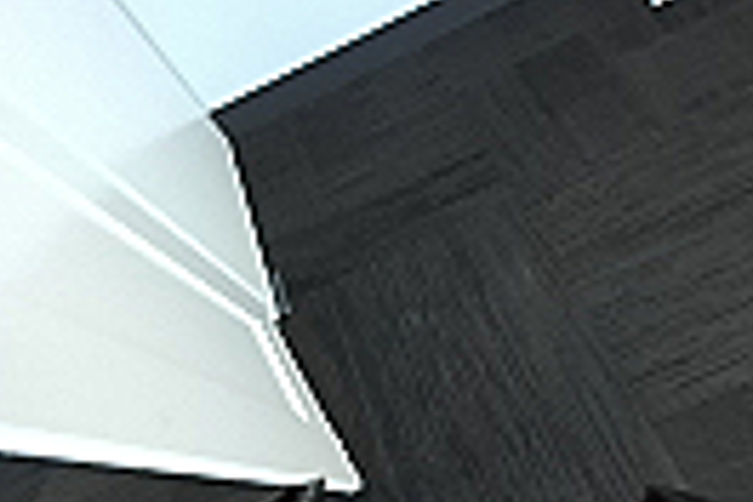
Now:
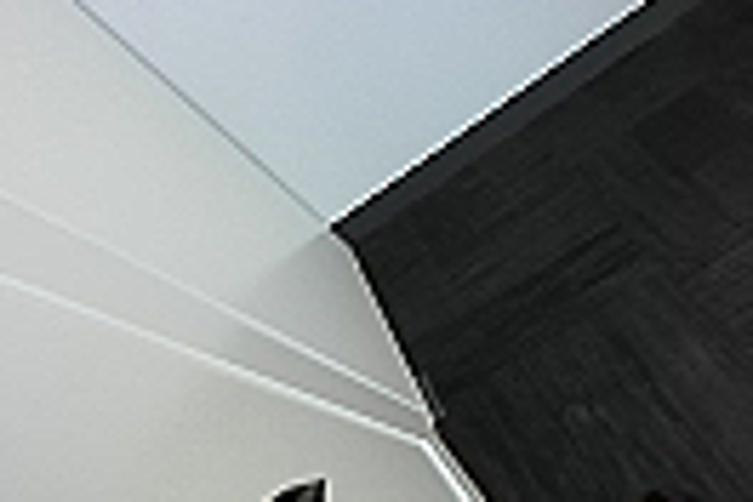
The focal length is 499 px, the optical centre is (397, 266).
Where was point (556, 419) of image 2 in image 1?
[391, 321]
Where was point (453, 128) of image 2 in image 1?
[350, 31]
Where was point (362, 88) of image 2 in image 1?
out of view
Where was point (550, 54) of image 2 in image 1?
out of view
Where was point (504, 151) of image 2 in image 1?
[397, 67]
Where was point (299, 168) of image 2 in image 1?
[174, 37]
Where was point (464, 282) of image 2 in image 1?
[334, 188]
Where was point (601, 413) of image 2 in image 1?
[432, 318]
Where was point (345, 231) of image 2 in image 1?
[223, 119]
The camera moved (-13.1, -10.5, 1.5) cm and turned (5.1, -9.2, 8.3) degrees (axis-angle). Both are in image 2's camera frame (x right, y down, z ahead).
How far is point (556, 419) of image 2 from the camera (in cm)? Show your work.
In image 1: (391, 321)
Lens distortion: small
With the camera's turn undone = (391, 321) rotated by (-5.1, 9.2, -8.3) degrees = (483, 362)
Parallax in x = 483 − 556 = -73 px
Pixels from centre = 483 − 397 = 86 px
Depth = (focal length × move right − pixels from centre × move ahead) / parallax = (499 × (-13.1) − 86 × 1.5) / (-73) = (-6536.9 − 129) / (-73) = -6665.9 / (-73) = 91.3 cm
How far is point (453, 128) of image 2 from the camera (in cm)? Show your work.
In image 1: (350, 31)
Lens distortion: small
With the camera's turn undone = (350, 31) rotated by (-5.1, 9.2, -8.3) degrees = (401, 88)
Parallax in x = 401 − 453 = -52 px
Pixels from centre = 401 − 397 = 4 px
Depth = (focal length × move right − pixels from centre × move ahead) / parallax = (499 × (-13.1) − 4 × 1.5) / (-52) = (-6536.9 − 6) / (-52) = -6542.9 / (-52) = 125.8 cm
